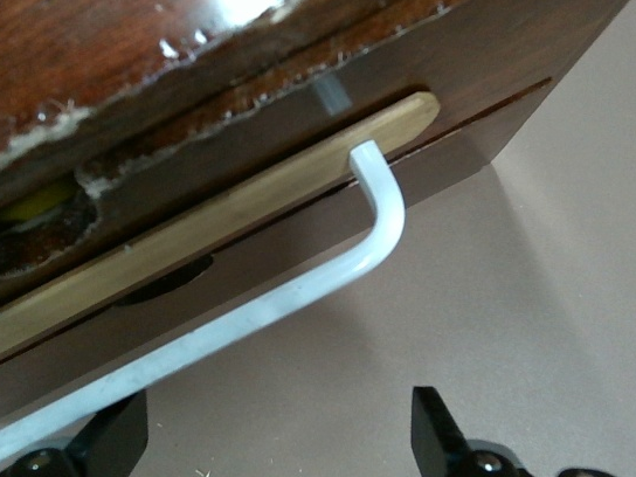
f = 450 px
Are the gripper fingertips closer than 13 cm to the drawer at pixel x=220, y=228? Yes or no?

Yes.

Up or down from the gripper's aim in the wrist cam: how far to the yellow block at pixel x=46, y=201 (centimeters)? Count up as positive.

8

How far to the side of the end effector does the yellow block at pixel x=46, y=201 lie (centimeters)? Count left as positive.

4

